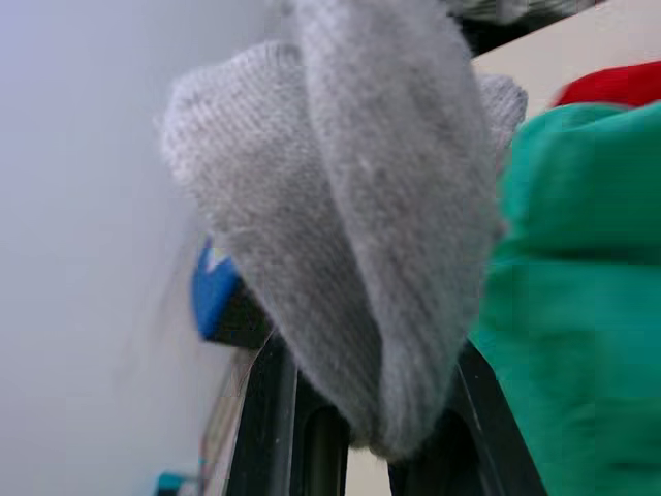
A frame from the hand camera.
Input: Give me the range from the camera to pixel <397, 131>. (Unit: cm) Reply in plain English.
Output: It's roughly 5.4 cm from the lens.
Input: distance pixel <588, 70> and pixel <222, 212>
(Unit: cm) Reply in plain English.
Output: Somewhere around 31.4 cm.
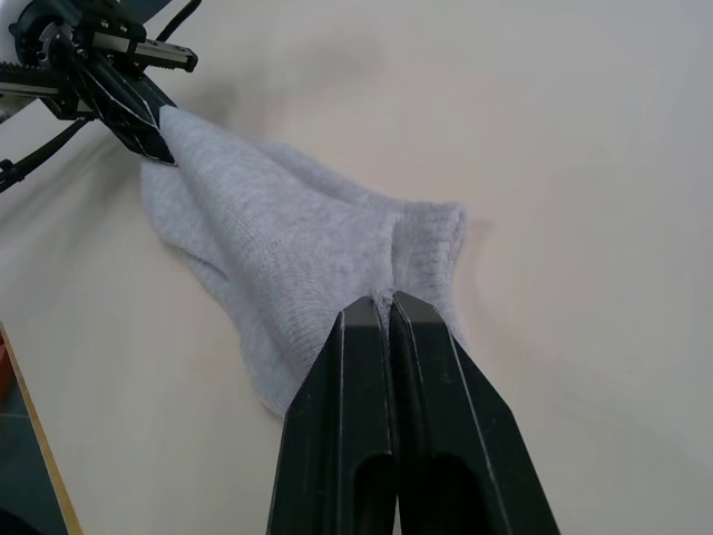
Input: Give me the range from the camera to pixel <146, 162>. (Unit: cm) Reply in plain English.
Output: It's roughly 22.0 cm from the lens.
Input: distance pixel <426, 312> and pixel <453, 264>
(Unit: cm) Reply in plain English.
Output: Somewhere around 4.9 cm.
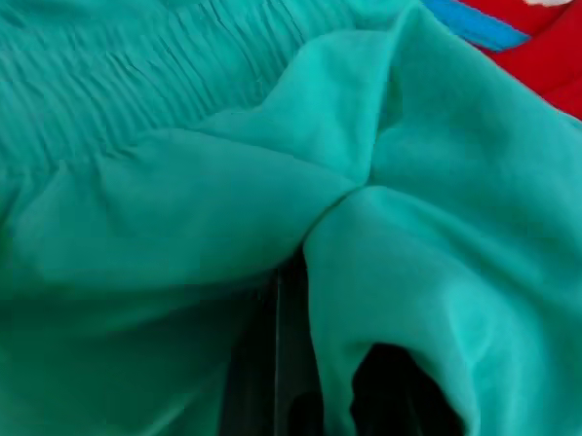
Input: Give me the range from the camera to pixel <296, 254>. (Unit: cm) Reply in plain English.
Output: It's roughly 7.4 cm from the lens.
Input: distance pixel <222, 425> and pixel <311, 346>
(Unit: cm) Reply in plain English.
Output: Somewhere around 1.8 cm.
